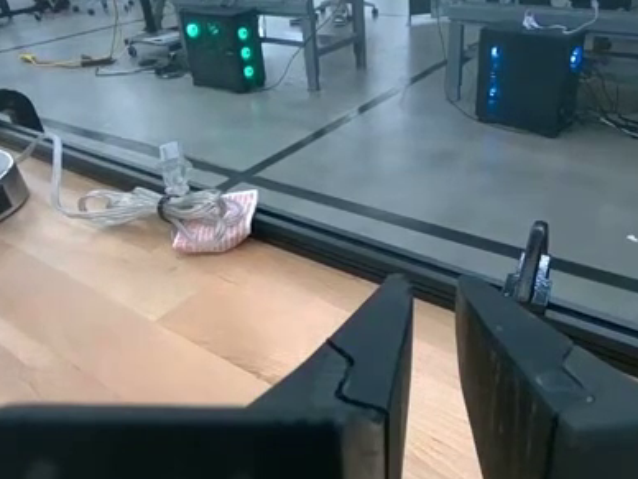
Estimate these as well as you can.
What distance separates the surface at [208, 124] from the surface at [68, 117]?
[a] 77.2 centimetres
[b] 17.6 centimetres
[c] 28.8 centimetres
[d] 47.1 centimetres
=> a
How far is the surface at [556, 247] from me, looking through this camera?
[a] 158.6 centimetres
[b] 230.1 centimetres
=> a
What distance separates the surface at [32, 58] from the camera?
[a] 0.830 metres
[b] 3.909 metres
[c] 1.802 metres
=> b
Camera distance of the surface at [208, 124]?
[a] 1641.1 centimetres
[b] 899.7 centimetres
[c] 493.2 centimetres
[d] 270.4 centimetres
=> d
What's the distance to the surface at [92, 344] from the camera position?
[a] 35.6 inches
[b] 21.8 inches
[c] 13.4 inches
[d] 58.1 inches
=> c
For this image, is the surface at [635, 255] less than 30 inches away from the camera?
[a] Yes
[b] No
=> b
